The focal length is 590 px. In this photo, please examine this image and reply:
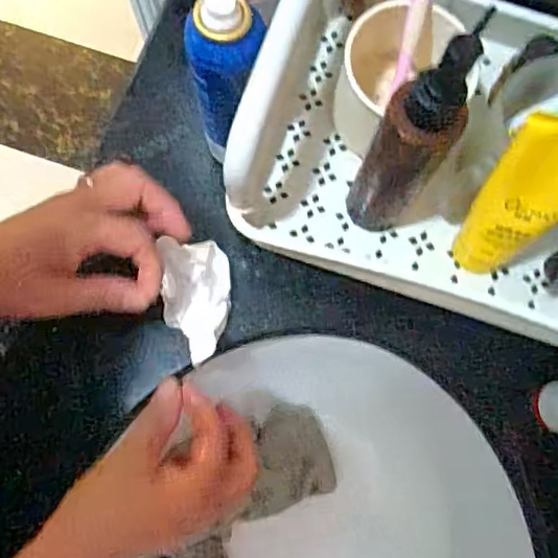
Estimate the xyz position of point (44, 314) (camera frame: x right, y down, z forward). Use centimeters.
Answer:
(-14.0, 2.1, 35.3)

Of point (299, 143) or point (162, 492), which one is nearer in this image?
point (162, 492)

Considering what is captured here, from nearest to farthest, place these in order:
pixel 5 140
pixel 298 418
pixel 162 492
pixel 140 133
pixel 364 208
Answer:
1. pixel 162 492
2. pixel 364 208
3. pixel 140 133
4. pixel 298 418
5. pixel 5 140

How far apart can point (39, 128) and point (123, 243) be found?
1.05 meters

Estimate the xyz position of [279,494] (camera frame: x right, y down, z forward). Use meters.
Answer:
(0.000, 0.191, 0.523)

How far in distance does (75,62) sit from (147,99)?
0.93 m

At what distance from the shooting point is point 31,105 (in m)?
1.27

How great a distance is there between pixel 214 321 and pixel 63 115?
3.408 feet

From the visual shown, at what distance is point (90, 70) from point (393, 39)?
1.03 meters

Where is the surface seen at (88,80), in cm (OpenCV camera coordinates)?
(-42.0, -43.6, 130.1)

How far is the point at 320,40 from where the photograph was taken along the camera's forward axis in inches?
17.74

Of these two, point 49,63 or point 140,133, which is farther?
point 49,63

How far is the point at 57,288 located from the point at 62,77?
1093 millimetres

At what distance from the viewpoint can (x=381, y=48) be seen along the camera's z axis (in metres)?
0.44

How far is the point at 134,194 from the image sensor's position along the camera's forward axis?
1.214ft

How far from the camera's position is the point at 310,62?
44.7cm

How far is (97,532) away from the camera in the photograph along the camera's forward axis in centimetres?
32.9

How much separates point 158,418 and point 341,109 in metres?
0.24

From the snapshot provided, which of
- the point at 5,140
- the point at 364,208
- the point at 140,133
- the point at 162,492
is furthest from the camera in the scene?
the point at 5,140

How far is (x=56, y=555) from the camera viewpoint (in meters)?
0.32

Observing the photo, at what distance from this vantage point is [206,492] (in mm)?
344

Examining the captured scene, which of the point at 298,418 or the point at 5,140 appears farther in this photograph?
the point at 5,140

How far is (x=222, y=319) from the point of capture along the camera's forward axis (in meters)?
0.42
